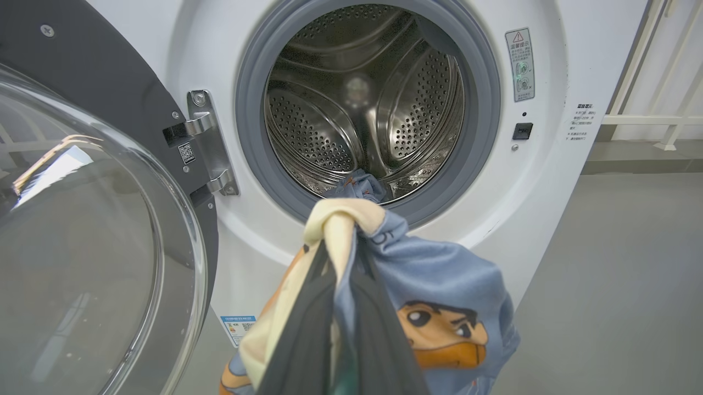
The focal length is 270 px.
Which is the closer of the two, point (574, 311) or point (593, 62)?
point (593, 62)

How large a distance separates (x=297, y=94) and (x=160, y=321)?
0.51m

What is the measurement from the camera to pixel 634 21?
25.5 cm

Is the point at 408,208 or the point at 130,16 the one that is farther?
the point at 408,208

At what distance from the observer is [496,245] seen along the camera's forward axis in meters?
0.40

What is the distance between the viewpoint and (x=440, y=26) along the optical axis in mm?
270

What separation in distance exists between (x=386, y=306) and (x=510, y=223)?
390mm

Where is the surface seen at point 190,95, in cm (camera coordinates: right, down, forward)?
(-17.5, -10.5, 29.5)

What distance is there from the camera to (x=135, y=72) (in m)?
0.22

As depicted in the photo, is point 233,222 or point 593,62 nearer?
point 593,62

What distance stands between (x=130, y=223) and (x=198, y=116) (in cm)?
13.4

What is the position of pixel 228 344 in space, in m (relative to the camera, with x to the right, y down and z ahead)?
(-0.247, 0.316, 0.542)

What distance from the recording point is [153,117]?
0.24m

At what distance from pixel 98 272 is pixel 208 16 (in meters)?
0.26

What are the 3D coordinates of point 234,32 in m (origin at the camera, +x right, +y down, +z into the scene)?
(-0.117, -0.160, 0.269)

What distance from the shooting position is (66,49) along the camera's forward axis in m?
0.17

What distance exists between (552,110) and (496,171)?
9.5cm

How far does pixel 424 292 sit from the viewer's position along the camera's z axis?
91mm

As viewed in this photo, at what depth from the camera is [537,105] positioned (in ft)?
1.04

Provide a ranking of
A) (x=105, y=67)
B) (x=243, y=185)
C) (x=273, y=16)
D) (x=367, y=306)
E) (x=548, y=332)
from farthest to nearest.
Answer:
(x=548, y=332) → (x=243, y=185) → (x=273, y=16) → (x=105, y=67) → (x=367, y=306)

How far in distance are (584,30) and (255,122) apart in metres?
0.37

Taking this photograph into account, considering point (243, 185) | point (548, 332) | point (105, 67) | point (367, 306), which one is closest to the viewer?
point (367, 306)

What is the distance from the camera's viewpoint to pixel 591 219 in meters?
0.86
